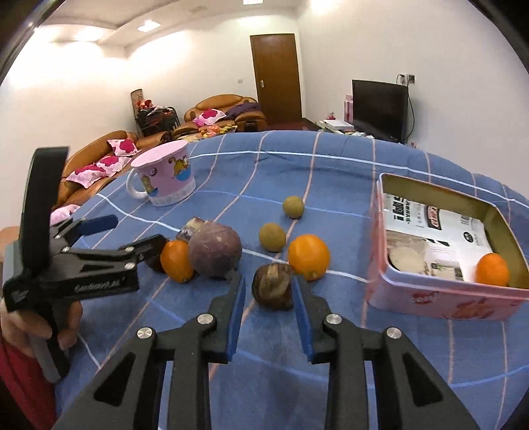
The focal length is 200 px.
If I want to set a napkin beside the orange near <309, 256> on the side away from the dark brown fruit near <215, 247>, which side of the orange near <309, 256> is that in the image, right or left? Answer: right
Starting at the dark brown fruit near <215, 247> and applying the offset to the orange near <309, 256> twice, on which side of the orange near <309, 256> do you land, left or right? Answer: right
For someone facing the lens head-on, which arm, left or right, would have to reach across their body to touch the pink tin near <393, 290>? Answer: right
